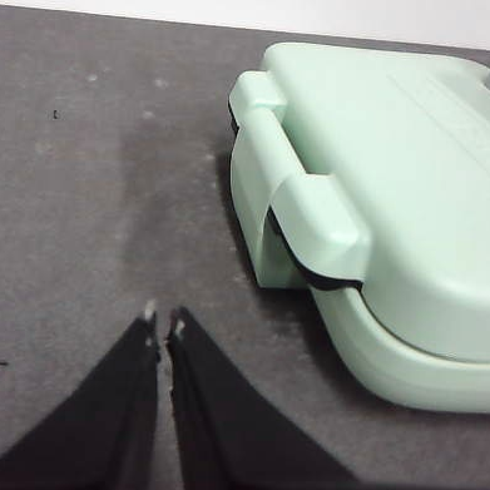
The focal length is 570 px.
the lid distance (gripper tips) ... 197 mm
